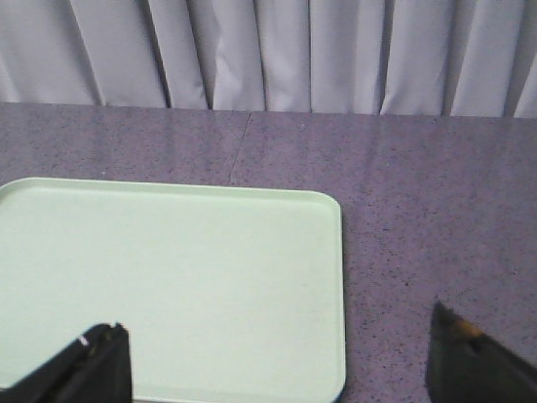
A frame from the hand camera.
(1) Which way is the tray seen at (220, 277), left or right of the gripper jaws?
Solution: left
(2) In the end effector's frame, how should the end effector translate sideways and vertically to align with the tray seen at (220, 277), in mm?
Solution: left: 45 millimetres and down: 124 millimetres
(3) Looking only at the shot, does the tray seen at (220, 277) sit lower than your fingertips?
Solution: no
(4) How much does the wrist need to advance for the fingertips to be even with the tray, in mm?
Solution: approximately 283 millimetres
